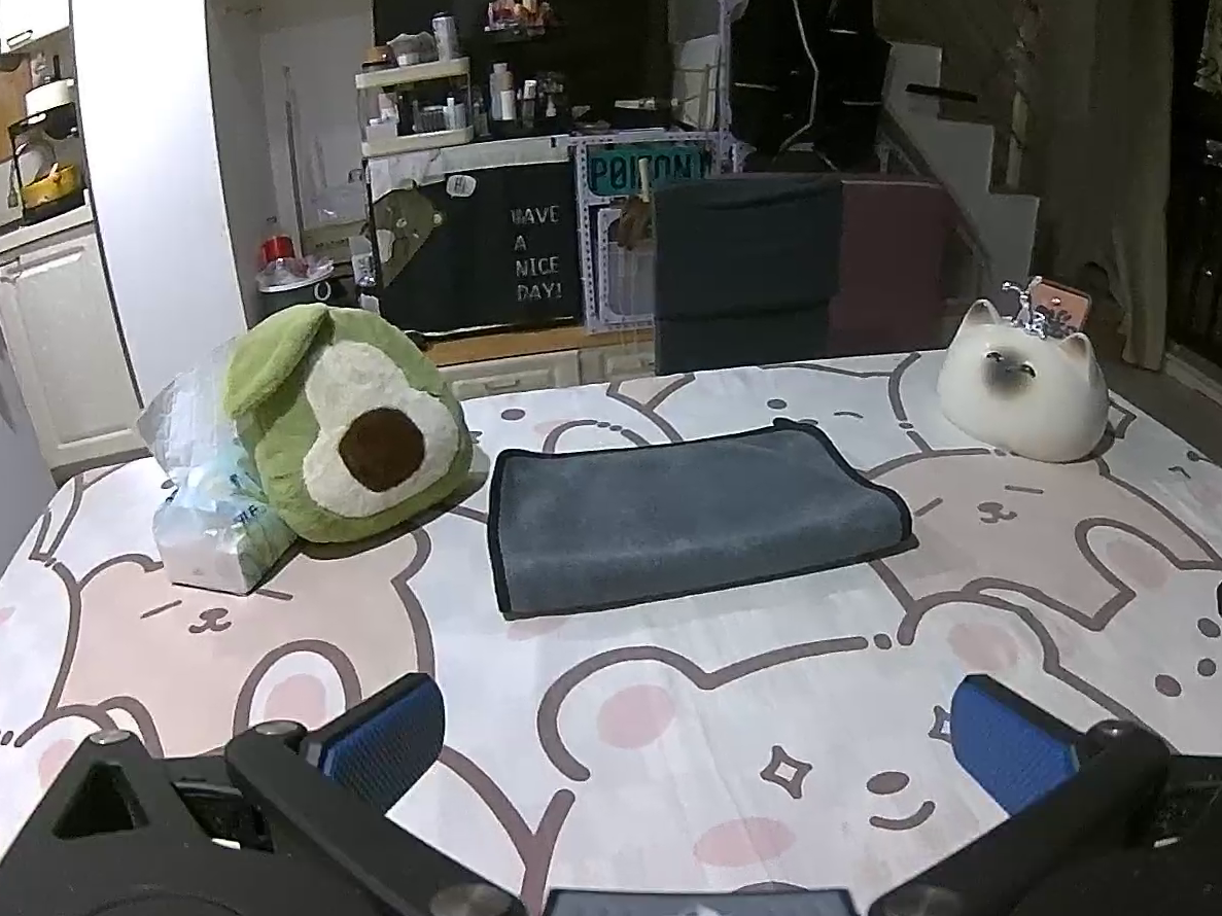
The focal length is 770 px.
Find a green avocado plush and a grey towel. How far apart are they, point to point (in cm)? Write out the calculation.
Green avocado plush: at (352, 431), depth: about 54.0 cm
Grey towel: at (622, 524), depth: about 57.5 cm
Difference across the image: about 21.6 cm
Depth difference = 57.5 - 54.0 = 3.5 cm
Straight-line distance = sqrt(difference across the image^2 + depth difference^2) = sqrt(21.6^2 + 3.5^2) = 21.9 cm
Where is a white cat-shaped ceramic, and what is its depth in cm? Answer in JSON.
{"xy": [1027, 394], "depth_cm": 66.2}
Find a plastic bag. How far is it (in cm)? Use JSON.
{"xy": [215, 529], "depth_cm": 48.6}
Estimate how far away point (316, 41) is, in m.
1.946
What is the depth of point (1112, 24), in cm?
237.5
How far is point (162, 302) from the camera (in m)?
1.838
